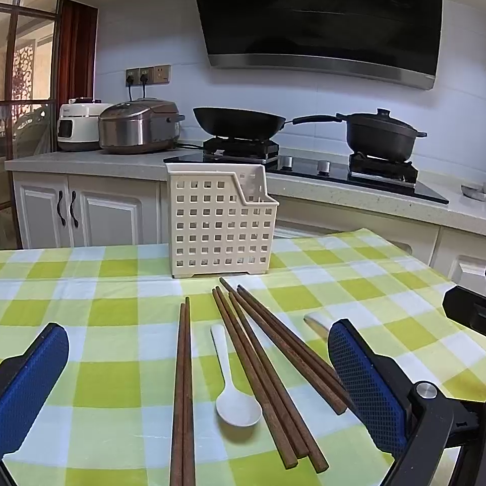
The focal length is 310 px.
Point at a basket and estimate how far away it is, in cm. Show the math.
Location: (221, 204)
Endpoints: (170, 220), (276, 216)
Span in pixels = √((276 - 170)² + (220 - 216)²) = 106 px
Actual span ≈ 14.0 cm
Distance = focal length × actual span / span in pixels = 310 × 14.0 / 106 = 40.9 cm
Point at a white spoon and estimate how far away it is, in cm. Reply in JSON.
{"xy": [240, 409], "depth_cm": 21.5}
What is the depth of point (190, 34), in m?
1.20
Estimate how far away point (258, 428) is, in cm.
19.9
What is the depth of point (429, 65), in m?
0.74
